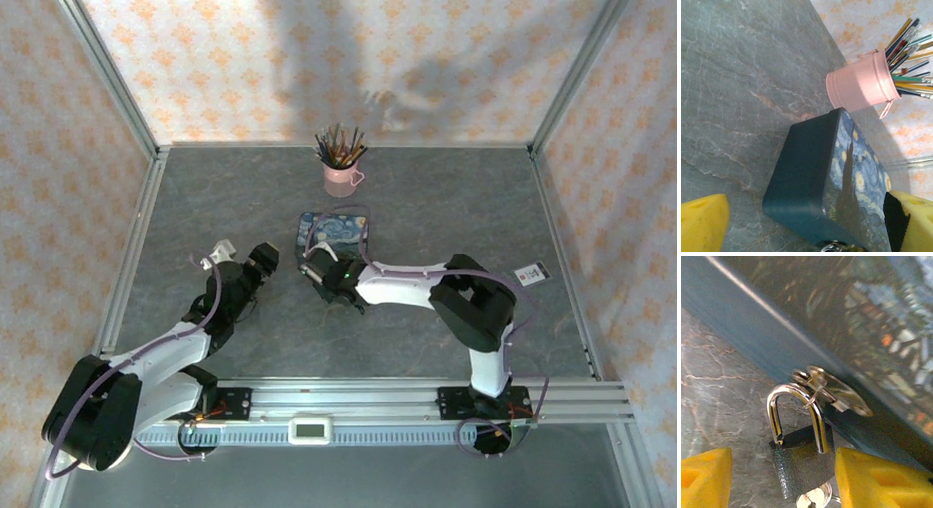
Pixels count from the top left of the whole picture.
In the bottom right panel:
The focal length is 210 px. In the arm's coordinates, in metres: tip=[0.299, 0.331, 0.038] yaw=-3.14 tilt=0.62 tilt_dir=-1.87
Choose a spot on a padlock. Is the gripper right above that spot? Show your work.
Padlock: pixel (803, 469)
Spot straight below the gripper: (784, 457)
Offset right in the picture: about 0.009 m
Offset up in the picture: about -0.006 m
Picture right, in the arm's axes = (cos(yaw), sin(yaw)) = (cos(-3.14), sin(-3.14)) = (-1.000, -0.002)
Picture up, in the arm's axes = (-sin(yaw), cos(yaw)) = (0.002, -1.000)
Move = offset right * picture right + offset up * picture up = 0.009 * (-1.000, -0.002) + (-0.006) * (0.002, -1.000) = (-0.009, 0.006) m
Goal = tip + move = (0.299, 0.331) + (-0.009, 0.006) = (0.290, 0.337) m
Length of the move = sqrt((-0.009)^2 + 0.006^2) = 0.011 m
Lined up (within 0.02 m)? 0.011 < 0.02, so yes
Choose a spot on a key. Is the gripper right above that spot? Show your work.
Key: pixel (815, 498)
Spot straight below the gripper: (784, 457)
Offset right in the picture: about 0.021 m
Offset up in the picture: about -0.027 m
Picture right, in the arm's axes = (cos(yaw), sin(yaw)) = (cos(-3.14), sin(-3.14)) = (-1.000, -0.002)
Picture up, in the arm's axes = (-sin(yaw), cos(yaw)) = (0.002, -1.000)
Move = offset right * picture right + offset up * picture up = 0.021 * (-1.000, -0.002) + (-0.027) * (0.002, -1.000) = (-0.021, 0.027) m
Goal = tip + move = (0.299, 0.331) + (-0.021, 0.027) = (0.278, 0.358) m
Length of the move = sqrt((-0.021)^2 + 0.027^2) = 0.034 m
Lined up (within 0.02 m)? 0.034 >= 0.02, so no
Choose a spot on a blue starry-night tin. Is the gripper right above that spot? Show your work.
Blue starry-night tin: pixel (834, 324)
Spot straight below the gripper: (784, 457)
Offset right in the picture: about 0.001 m
Offset up in the picture: about 0.042 m
Picture right, in the arm's axes = (cos(yaw), sin(yaw)) = (cos(-3.14), sin(-3.14)) = (-1.000, -0.002)
Picture up, in the arm's axes = (-sin(yaw), cos(yaw)) = (0.002, -1.000)
Move = offset right * picture right + offset up * picture up = 0.001 * (-1.000, -0.002) + 0.042 * (0.002, -1.000) = (-0.001, -0.042) m
Goal = tip + move = (0.299, 0.331) + (-0.001, -0.042) = (0.298, 0.289) m
Length of the move = sqrt((-0.001)^2 + (-0.042)^2) = 0.042 m
Lined up (within 0.02 m)? 0.042 >= 0.02, so no
